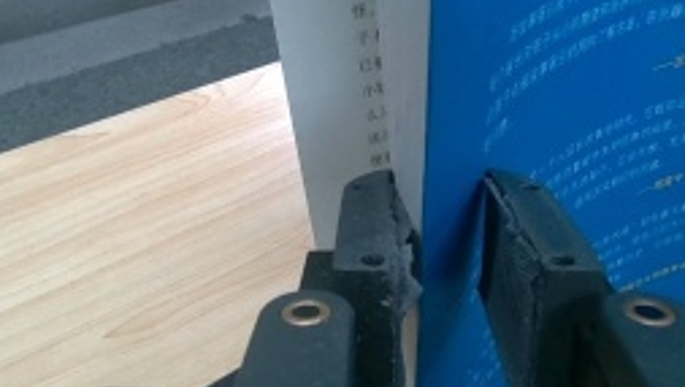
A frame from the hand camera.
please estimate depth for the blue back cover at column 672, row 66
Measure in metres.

0.138 metres

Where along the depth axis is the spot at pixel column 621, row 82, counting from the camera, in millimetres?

135 millimetres

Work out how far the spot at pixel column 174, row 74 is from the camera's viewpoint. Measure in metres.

1.459 metres

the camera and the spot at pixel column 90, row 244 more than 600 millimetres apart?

No

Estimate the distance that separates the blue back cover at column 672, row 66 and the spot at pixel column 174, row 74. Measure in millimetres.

1433 millimetres

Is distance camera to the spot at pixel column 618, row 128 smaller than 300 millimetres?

Yes

